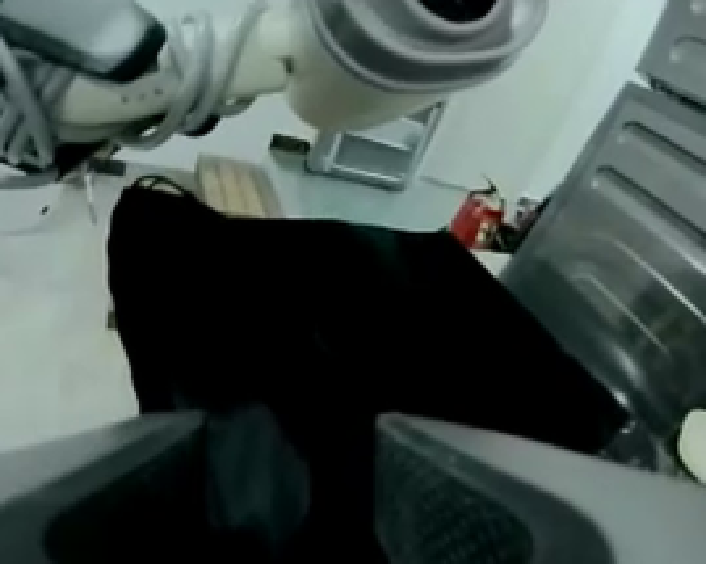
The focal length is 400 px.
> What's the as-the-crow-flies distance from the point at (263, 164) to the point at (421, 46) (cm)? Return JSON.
{"estimate_cm": 196.9}
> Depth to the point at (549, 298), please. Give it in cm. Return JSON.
{"estimate_cm": 79.0}
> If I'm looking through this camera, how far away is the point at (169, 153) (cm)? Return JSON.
{"estimate_cm": 172.2}
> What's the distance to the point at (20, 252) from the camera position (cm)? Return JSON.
{"estimate_cm": 110.1}
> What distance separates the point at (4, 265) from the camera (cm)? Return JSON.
{"estimate_cm": 103.4}
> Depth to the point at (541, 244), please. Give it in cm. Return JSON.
{"estimate_cm": 80.8}
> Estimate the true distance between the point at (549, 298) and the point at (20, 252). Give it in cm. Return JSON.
{"estimate_cm": 156.0}
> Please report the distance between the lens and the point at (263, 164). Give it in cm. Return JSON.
{"estimate_cm": 193.2}
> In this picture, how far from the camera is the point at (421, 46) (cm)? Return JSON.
{"estimate_cm": 9.3}
